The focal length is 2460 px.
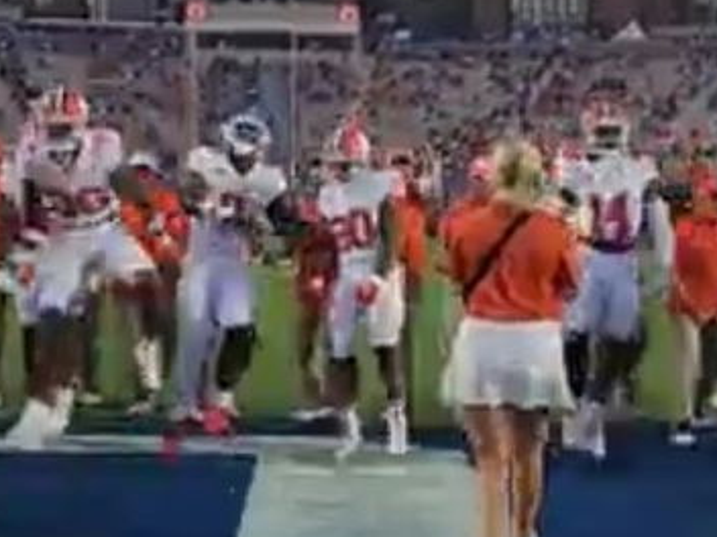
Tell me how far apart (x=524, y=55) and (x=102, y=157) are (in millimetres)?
61803

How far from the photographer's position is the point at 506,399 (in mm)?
9713

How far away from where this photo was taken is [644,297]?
50.7 feet

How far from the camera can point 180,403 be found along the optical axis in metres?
15.4

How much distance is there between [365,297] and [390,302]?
6.4 inches

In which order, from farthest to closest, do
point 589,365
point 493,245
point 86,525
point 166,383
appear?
point 166,383 → point 589,365 → point 86,525 → point 493,245

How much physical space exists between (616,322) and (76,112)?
11.2ft

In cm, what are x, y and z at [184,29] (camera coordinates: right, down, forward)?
(-531, -730, 7513)

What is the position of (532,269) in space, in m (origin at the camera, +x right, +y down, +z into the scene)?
(0.69, 0.00, 9.76)

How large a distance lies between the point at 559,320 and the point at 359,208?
16.6ft

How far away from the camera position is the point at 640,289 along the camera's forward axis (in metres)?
14.8

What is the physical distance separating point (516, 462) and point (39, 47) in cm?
6274

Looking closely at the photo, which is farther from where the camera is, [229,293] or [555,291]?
[229,293]

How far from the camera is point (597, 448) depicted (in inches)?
572

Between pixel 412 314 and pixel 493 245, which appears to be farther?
pixel 412 314

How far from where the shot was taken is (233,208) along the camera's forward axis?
48.7ft

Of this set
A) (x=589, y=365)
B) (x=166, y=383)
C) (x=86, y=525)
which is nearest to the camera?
(x=86, y=525)

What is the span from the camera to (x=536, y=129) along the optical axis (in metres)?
65.5

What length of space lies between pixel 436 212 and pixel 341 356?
22.4 ft

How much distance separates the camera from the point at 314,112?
7020 centimetres

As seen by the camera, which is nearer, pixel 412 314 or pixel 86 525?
pixel 86 525

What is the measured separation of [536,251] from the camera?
974 cm

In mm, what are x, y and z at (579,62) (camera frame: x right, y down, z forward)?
(6704, -6273, 74336)
